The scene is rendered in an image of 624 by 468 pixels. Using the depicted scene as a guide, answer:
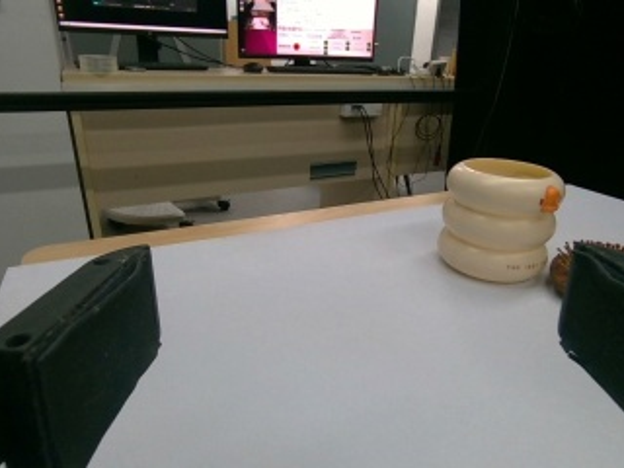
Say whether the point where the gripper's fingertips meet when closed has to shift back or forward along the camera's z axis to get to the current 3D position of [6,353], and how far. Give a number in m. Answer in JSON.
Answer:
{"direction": "back", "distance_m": 0.059}

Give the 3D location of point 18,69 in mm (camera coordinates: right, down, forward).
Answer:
(-806, -452, 1154)

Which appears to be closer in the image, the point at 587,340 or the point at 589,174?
the point at 587,340

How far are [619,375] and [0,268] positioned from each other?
1.60 meters

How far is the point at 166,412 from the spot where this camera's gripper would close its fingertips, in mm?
182

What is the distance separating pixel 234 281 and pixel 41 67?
1.17 meters

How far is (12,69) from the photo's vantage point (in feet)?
3.77

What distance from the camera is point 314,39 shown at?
1.82 metres

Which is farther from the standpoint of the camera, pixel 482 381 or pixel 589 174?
pixel 589 174

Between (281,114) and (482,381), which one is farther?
(281,114)

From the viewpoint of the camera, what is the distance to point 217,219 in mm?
2190

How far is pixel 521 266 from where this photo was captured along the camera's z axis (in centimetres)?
38.0

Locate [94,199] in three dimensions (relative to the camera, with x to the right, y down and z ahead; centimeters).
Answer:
(-70.9, -11.1, 137.7)

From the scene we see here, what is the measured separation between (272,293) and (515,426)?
8.07 inches

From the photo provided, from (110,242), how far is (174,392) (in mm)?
294

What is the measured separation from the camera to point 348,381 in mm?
267

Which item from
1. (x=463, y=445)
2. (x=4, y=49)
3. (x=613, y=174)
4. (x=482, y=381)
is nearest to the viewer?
(x=463, y=445)

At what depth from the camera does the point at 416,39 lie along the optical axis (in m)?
4.83

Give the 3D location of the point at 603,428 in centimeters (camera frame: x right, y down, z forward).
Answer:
(16.6, 11.1, 23.8)

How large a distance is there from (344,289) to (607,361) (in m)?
0.30

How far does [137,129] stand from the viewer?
136.0 centimetres

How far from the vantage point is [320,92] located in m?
1.24

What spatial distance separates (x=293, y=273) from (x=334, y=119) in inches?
52.50

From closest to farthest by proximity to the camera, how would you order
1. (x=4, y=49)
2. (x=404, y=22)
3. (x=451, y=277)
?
1. (x=451, y=277)
2. (x=4, y=49)
3. (x=404, y=22)

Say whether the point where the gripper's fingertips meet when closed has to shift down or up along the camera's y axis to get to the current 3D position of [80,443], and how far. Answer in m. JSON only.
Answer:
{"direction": "down", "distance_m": 0.025}

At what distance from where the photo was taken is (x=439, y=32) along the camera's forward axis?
460.1 cm

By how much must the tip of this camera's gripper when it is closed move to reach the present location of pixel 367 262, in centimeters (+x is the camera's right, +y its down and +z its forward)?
(4.6, 2.1, 31.5)
